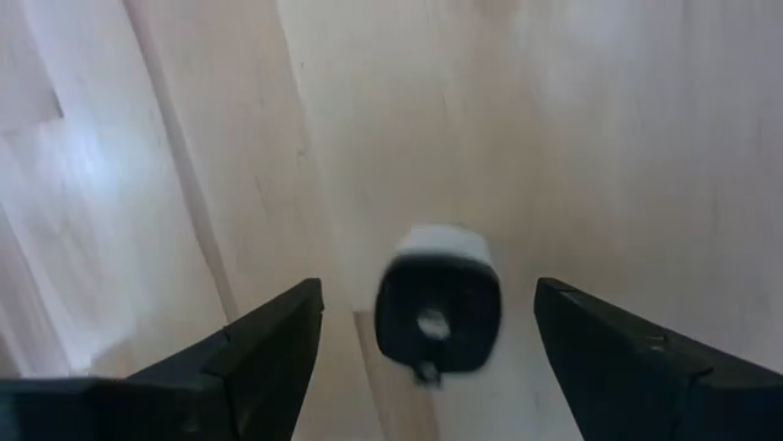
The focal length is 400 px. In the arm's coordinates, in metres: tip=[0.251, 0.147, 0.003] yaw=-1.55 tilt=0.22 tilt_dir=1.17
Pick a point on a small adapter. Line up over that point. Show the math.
Small adapter: pixel (437, 311)
Going straight down, the gripper lands at: (431, 293)
Offset right in the picture ≈ 0.003 m
Offset up in the picture ≈ 0.002 m
Picture right, in the arm's axes = (cos(yaw), sin(yaw)) = (cos(-1.55), sin(-1.55)) = (0.021, -1.000)
Picture up, in the arm's axes = (-sin(yaw), cos(yaw)) = (1.000, 0.021)
Move = offset right * picture right + offset up * picture up = 0.003 * (0.021, -1.000) + 0.002 * (1.000, 0.021) = (0.002, -0.003) m
New position = tip + move = (0.251, 0.147) + (0.002, -0.003) = (0.253, 0.144) m
Length of the move = sqrt(0.002^2 + (-0.003)^2) = 0.004 m
Lined up to begin with (within 0.02 m)? 0.004 < 0.02, so yes
